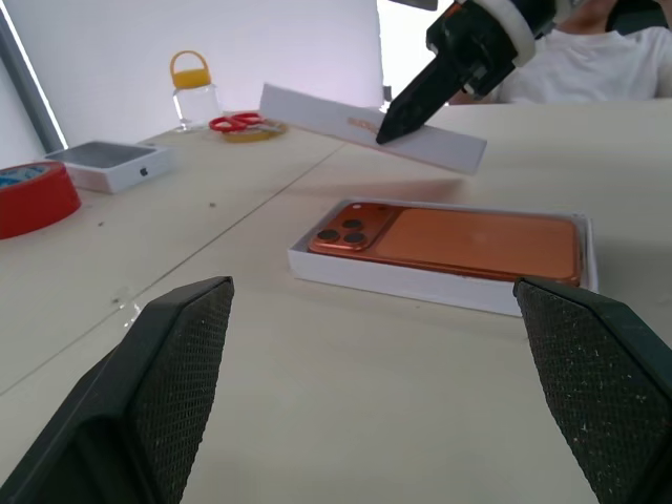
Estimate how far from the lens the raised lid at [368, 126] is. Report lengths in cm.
About 33.2 cm.

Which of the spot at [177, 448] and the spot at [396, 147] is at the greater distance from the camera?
The spot at [396, 147].

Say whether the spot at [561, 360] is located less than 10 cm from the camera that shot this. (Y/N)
Y.

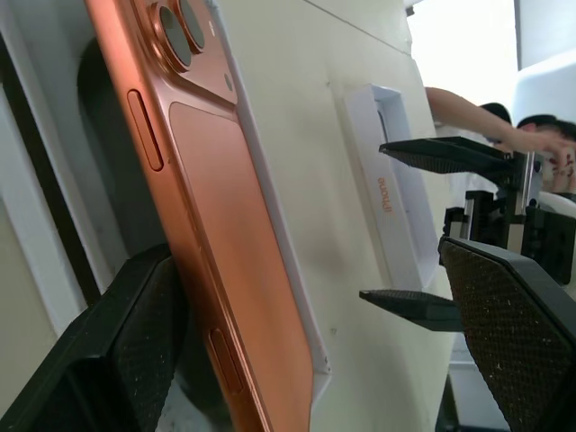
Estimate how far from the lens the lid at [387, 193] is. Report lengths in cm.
About 30.6 cm.

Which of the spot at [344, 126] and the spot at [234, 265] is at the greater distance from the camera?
The spot at [344, 126].

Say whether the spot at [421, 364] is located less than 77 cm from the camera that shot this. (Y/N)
Y.

